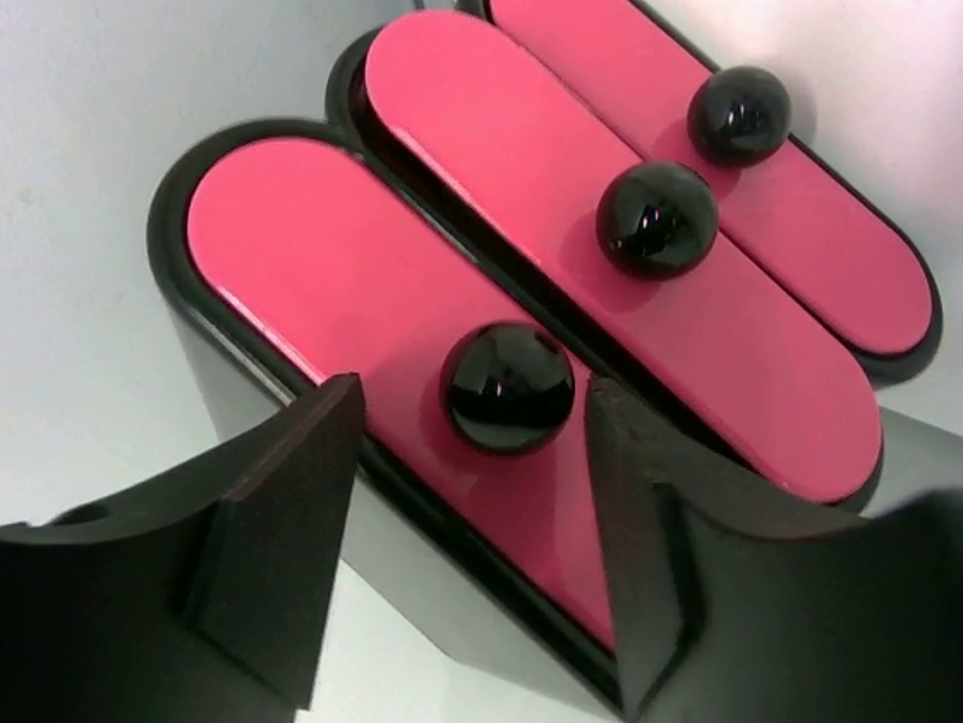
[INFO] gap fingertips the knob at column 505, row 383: 1.8 cm
